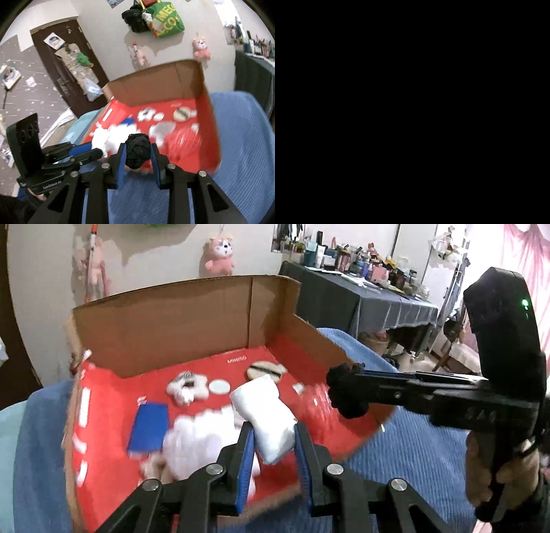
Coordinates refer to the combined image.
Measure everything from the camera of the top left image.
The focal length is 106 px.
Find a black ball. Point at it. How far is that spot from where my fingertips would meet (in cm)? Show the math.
Where the fingertips would meet: pixel (138, 148), depth ≈ 12.9 cm
Black ball: pixel (136, 151), depth ≈ 11.4 cm
Forward = object depth - fingertip depth = 11.4 - 12.9 = -1.5 cm
Right of the fingertips ≈ -0.2 cm
Down from the fingertips ≈ -0.2 cm
Total distance = √(forward² + right² + down²) = √((-1.5)² + (-0.2)² + (-0.2)²) = 1.5 cm
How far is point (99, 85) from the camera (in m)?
1.453
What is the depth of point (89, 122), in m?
0.533
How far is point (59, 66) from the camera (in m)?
0.895
